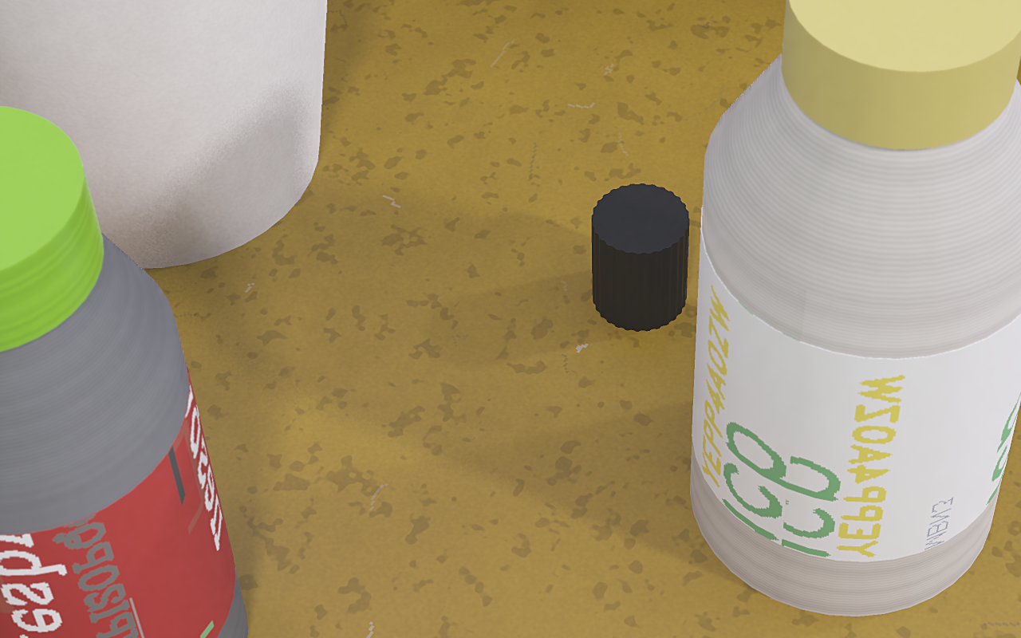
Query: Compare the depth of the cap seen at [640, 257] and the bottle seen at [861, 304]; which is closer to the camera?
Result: the bottle
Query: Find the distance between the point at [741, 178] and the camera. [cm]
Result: ~27.6 cm
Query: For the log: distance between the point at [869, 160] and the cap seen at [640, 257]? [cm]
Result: ~9.0 cm
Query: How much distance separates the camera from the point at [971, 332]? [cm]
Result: ~27.5 cm
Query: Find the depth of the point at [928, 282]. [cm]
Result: ~26.7 cm
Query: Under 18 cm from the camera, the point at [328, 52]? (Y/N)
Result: N
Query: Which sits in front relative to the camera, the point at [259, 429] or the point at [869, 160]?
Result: the point at [869, 160]
